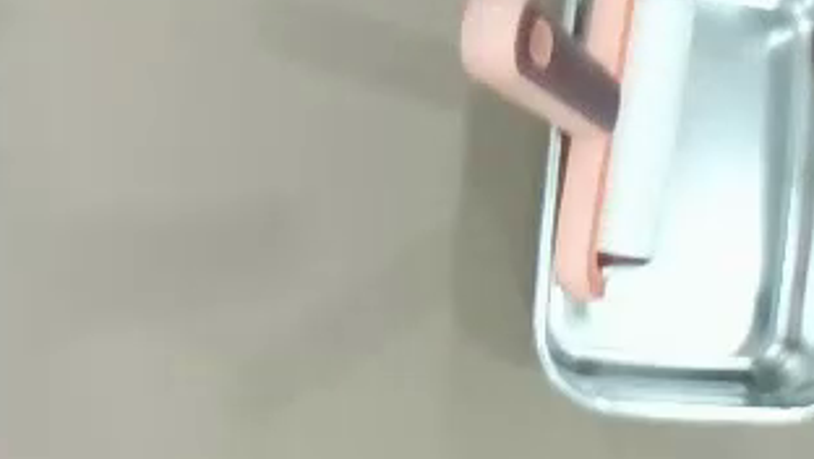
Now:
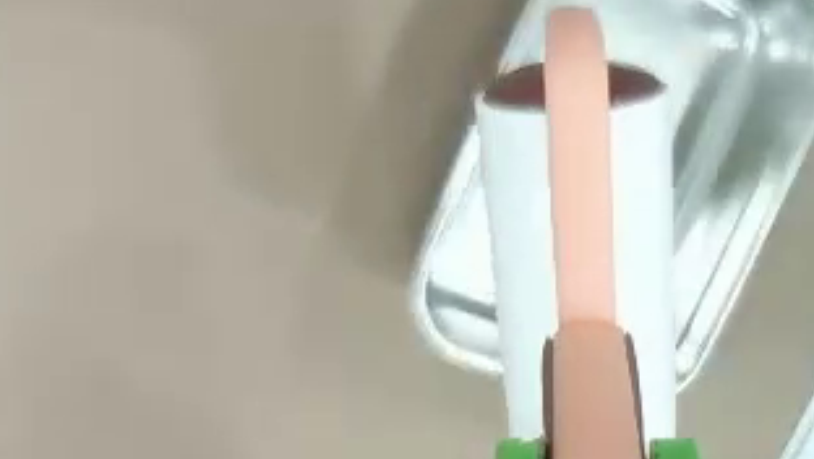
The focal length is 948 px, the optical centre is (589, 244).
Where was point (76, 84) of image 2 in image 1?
[189, 271]
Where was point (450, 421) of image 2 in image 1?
out of view
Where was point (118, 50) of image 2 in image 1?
[218, 229]
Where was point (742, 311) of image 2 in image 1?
out of view
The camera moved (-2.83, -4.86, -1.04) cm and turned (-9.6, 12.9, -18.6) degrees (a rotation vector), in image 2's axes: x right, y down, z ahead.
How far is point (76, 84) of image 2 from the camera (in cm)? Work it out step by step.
Match in image 1: (189, 271)
Lens distortion: too large to triangulate
Estimated depth ~ 31.4 cm
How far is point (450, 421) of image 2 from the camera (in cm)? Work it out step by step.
Match in image 1: out of view, so can't triangulate
Estimated depth ~ 41.0 cm
